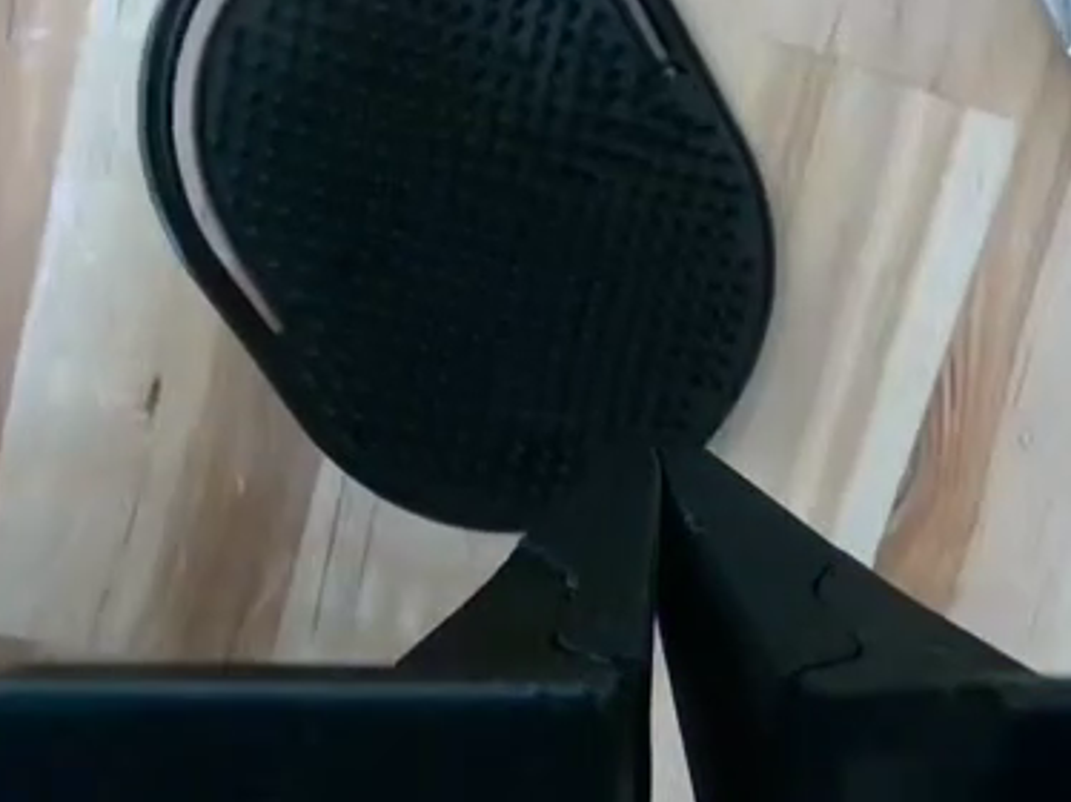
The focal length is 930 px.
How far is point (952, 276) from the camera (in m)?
0.148
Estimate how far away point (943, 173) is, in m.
0.145
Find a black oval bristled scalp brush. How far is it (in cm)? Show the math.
Pixel: (456, 190)
Opposite edges: (213, 302), (696, 52)
Apparent size = √((696 - 213)² + (302 - 52)²) = 544 px
Physical size ≈ 7.9 cm
Depth = focal length × physical size / apparent size = 930 × 7.9 / 544 = 13.5 cm
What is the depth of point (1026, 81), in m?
0.144
